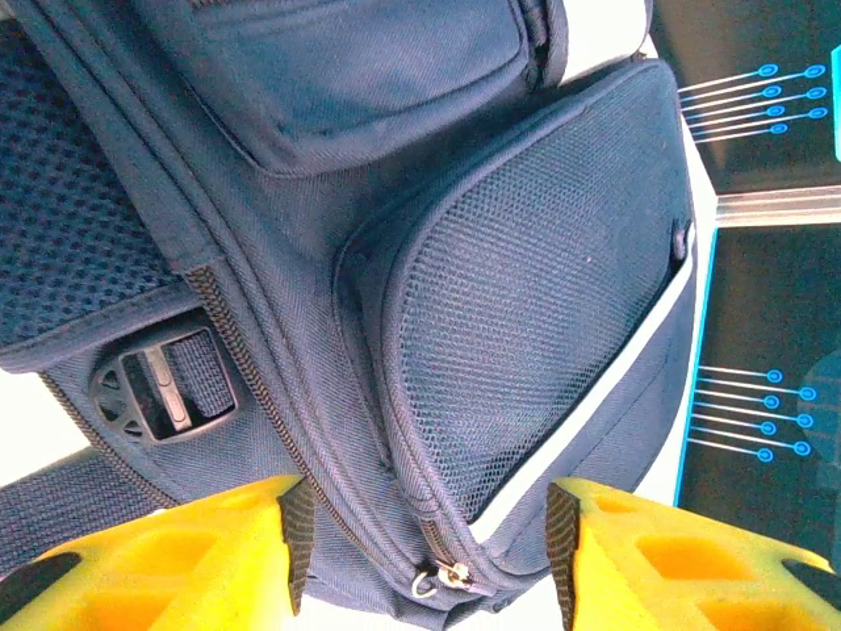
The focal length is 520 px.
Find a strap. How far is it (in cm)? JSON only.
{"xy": [74, 498], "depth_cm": 15.9}
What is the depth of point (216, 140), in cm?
12.4
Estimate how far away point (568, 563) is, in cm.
8.2
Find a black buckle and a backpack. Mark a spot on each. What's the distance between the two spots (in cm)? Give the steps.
Black buckle: pixel (171, 384), depth ≈ 14.1 cm
Backpack: pixel (360, 246), depth ≈ 15.3 cm
Gap across the image ≈ 6.4 cm
Depth gap = 15.3 - 14.1 = 1.2 cm
Distance = √(gap across the image² + depth gap²) = √(6.4² + 1.2²) = 6.5 cm
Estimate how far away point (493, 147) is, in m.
0.17
